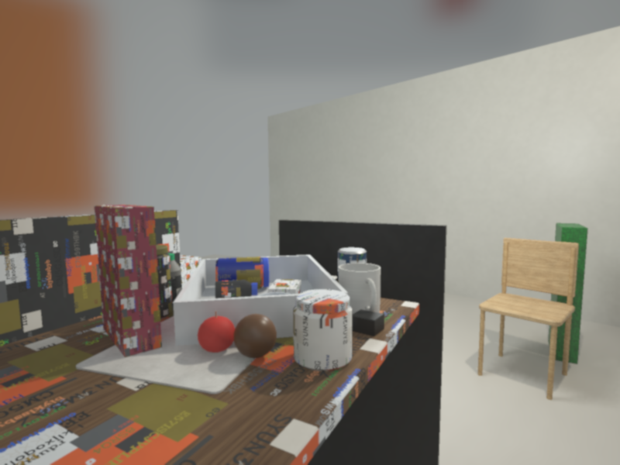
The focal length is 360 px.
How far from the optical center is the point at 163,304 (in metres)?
0.74

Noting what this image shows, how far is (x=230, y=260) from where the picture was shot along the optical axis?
915 mm

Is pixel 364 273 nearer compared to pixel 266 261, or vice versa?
pixel 364 273

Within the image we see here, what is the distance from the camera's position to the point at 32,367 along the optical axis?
53.8 cm

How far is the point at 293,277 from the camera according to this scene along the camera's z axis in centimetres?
103.0

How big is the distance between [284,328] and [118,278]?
0.915 feet

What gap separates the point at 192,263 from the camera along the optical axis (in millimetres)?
2261

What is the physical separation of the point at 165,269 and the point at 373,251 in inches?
26.86

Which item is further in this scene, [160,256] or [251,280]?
[251,280]

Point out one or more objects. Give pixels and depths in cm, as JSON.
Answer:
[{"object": "block", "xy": [367, 322], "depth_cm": 64.6}, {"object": "jar", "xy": [243, 270], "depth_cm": 90.3}, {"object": "bottle", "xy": [235, 289], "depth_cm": 82.6}, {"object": "mug", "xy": [361, 285], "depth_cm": 71.9}]

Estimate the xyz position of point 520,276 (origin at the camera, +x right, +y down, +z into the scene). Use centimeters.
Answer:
(142.7, 29.7, 243.2)

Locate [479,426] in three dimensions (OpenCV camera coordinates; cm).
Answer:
(84.9, 97.3, 179.9)

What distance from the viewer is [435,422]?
1152 mm

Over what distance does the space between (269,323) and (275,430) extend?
0.18 meters

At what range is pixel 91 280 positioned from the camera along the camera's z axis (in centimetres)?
96.6

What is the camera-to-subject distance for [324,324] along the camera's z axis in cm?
50.6

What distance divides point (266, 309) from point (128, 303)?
0.22 m

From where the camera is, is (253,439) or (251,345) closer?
(253,439)
